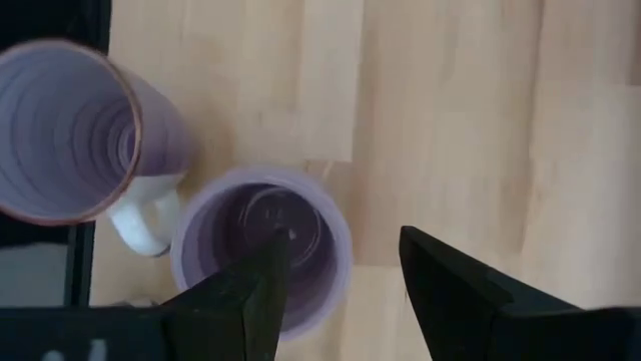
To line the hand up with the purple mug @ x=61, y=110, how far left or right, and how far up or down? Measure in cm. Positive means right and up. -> (-14.9, 3.1)
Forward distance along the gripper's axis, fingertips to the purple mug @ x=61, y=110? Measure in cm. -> 8.0
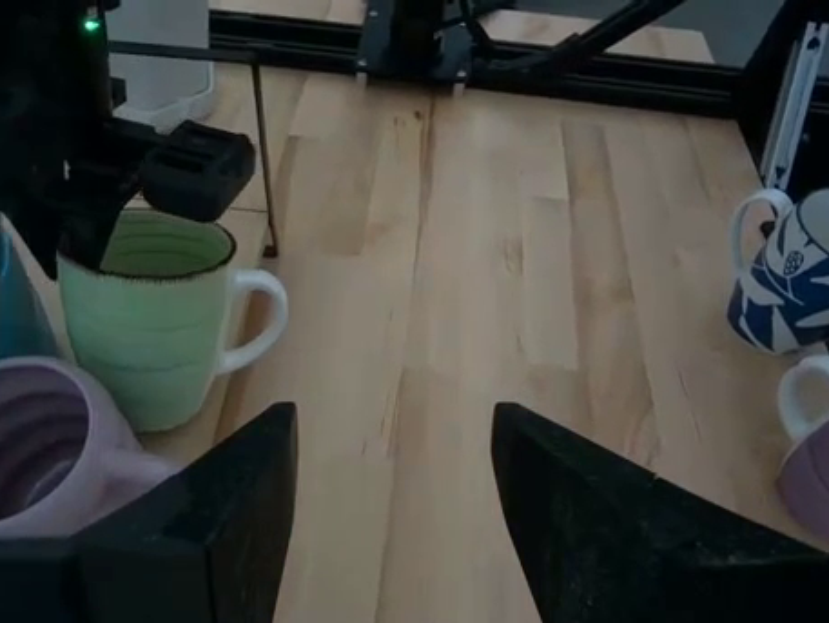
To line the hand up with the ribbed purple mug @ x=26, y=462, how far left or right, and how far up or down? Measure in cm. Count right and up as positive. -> (-17.1, -10.3)
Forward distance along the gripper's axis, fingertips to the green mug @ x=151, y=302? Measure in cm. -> 17.0
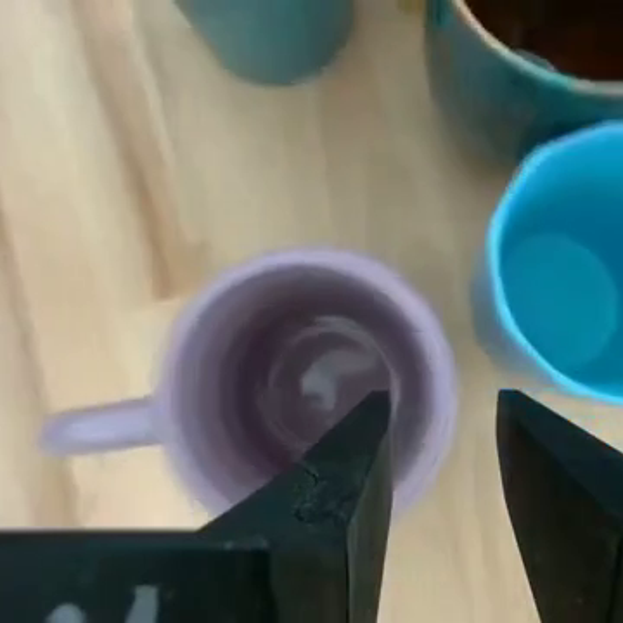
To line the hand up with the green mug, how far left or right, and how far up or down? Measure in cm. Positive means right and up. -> (3.2, 6.5)
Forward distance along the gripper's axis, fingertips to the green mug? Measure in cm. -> 7.8
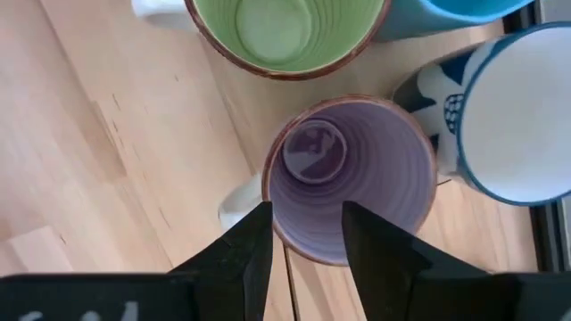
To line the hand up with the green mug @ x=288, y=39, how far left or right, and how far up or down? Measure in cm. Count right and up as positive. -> (-0.7, 6.6)
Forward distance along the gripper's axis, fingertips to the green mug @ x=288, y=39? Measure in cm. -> 14.7
